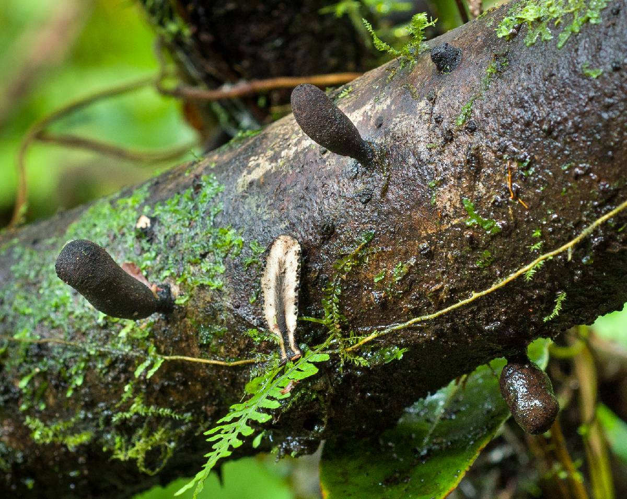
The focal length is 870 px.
Input: From where the camera stands, is the thin twig at pixel (258, 86) or the dark fungal fruiting body at pixel (282, 293) closer?
Output: the dark fungal fruiting body
Input: Actual length of the dark fungal fruiting body at pixel (282, 293), please. Give it in centimetres. Round it.
Output: 3 cm
